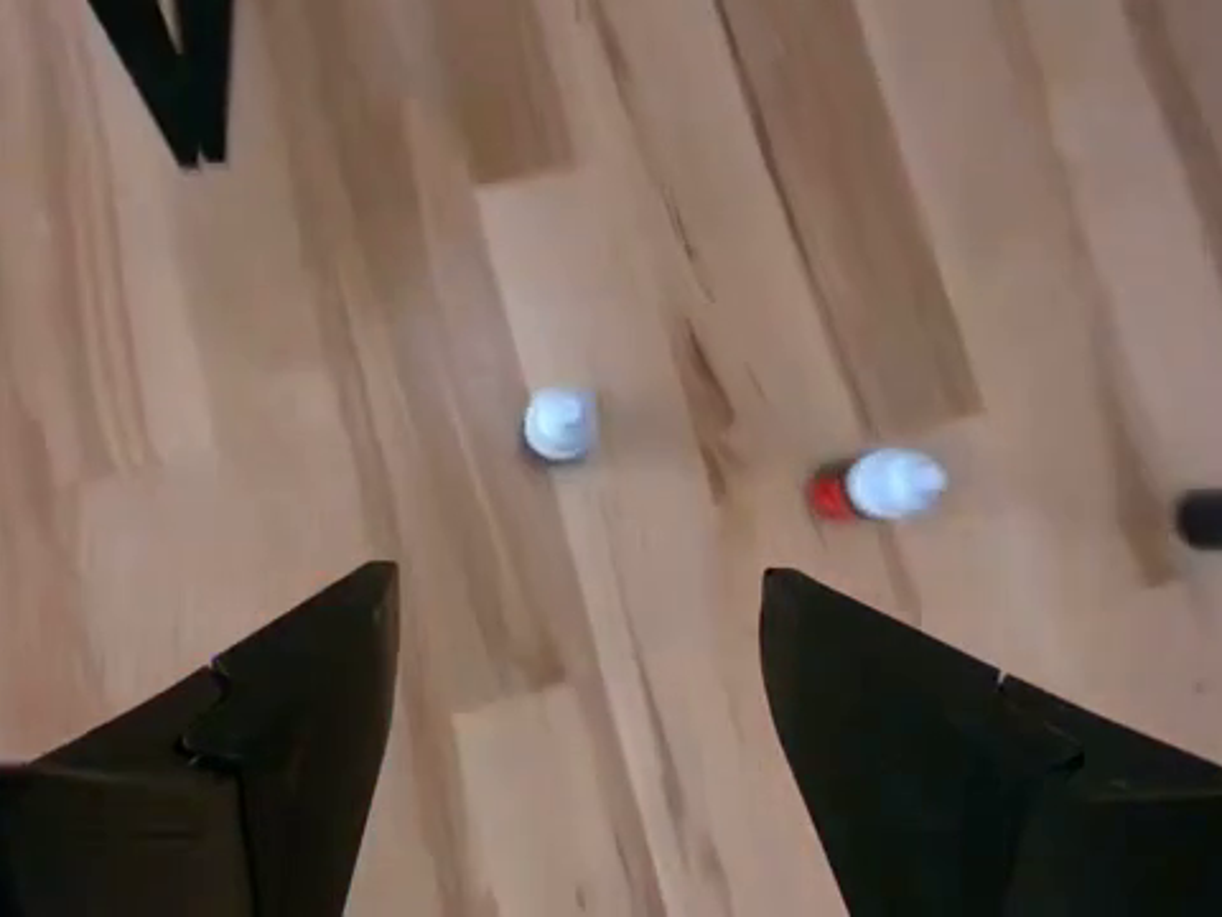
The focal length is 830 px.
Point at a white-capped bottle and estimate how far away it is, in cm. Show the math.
Pixel: (561, 424)
Opposite edges: (560, 388), (560, 464)
Apparent span = 464 − 388 = 76 px
Physical span ≈ 1.9 cm
Depth = focal length × physical span / apparent span = 830 × 1.9 / 76 = 20.8 cm
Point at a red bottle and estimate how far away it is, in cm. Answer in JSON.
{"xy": [877, 485], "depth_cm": 20.6}
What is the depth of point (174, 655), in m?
0.225
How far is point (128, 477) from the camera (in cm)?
22.9
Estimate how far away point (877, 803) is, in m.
0.077
